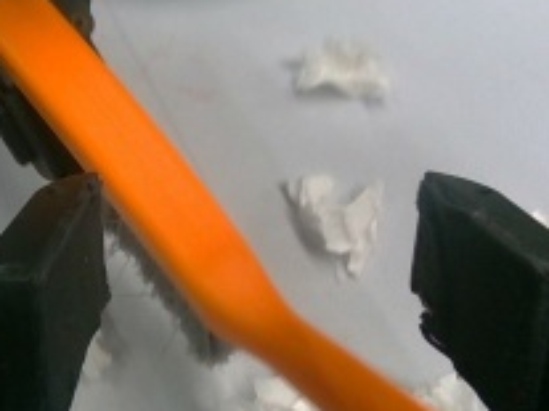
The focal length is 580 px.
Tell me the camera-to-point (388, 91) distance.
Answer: 31.7 cm
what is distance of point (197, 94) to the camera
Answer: 31.0 cm
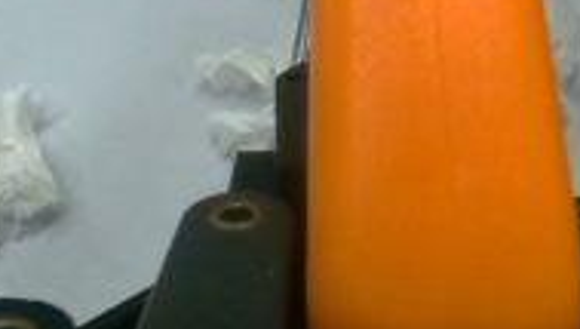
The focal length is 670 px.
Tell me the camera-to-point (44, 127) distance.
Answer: 23.2 cm
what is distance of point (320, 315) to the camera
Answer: 6.8 cm
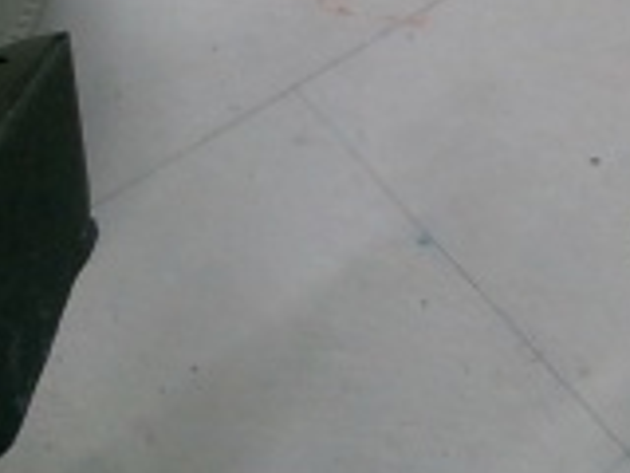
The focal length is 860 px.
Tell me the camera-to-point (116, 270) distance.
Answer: 15.4 cm
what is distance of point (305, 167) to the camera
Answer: 16.5 cm
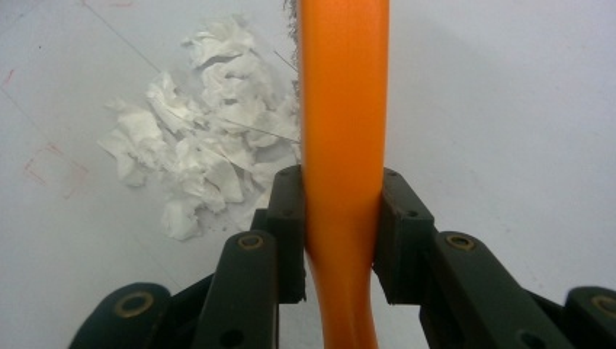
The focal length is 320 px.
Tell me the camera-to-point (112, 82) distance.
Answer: 23.7 cm
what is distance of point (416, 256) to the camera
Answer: 7.7 cm
